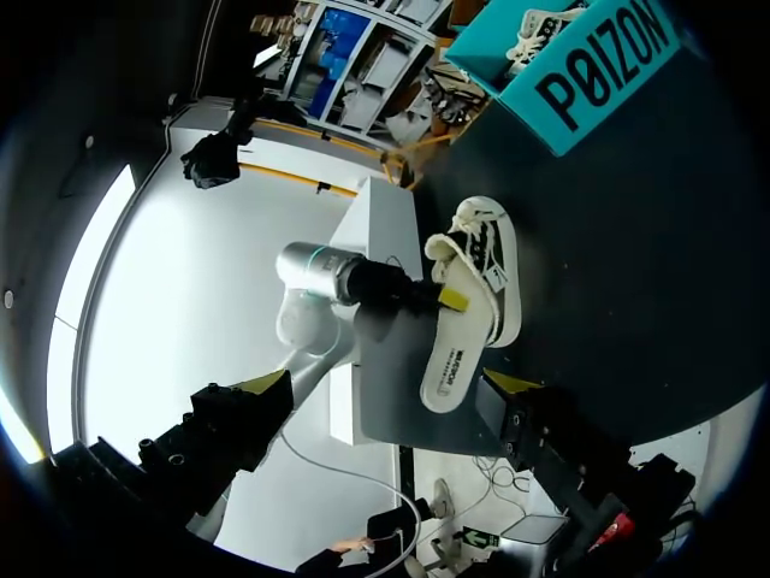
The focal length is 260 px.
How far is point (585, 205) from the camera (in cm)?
25.4
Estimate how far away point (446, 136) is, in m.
1.800
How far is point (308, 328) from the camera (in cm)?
43.6
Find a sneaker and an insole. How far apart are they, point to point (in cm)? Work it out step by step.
Sneaker: at (479, 237), depth ≈ 35.4 cm
Insole: at (463, 331), depth ≈ 32.3 cm
Gap across the image ≈ 13.6 cm
Depth gap = 35.4 - 32.3 = 3.1 cm
Distance = √(gap across the image² + depth gap²) = √(13.6² + 3.1²) = 13.9 cm
